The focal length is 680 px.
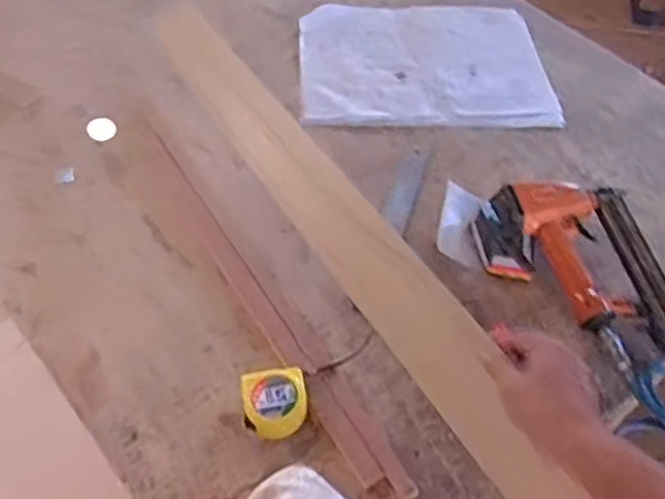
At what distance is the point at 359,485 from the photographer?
72.0 cm

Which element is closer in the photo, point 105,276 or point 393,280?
point 393,280

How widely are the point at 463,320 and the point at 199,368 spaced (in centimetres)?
30.1

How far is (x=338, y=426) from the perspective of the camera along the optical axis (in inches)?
29.54

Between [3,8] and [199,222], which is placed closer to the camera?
[199,222]

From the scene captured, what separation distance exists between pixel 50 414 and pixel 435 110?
2.178 feet

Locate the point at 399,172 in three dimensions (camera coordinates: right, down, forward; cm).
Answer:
(9.4, -11.3, 95.7)

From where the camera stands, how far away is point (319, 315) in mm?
834

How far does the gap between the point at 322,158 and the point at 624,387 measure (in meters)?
0.426

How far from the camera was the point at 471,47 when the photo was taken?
1124 mm

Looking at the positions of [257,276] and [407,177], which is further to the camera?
[407,177]

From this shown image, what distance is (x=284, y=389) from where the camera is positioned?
74.8 centimetres

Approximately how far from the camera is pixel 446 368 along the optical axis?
0.682m

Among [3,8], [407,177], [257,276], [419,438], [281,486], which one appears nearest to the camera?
[281,486]

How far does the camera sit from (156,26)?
1.089 m

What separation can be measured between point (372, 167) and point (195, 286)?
0.293 meters

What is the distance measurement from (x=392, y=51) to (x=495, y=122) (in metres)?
0.215

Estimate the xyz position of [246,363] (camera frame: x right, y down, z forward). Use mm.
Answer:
(-96, 121, 797)

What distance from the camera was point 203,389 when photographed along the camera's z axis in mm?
780

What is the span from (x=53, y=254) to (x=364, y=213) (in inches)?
15.84

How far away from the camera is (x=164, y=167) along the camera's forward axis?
951 millimetres

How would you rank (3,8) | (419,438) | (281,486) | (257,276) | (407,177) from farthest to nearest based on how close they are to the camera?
(3,8) > (407,177) > (257,276) > (419,438) > (281,486)

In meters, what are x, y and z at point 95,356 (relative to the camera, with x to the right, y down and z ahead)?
(-0.267, 0.113, 0.800)
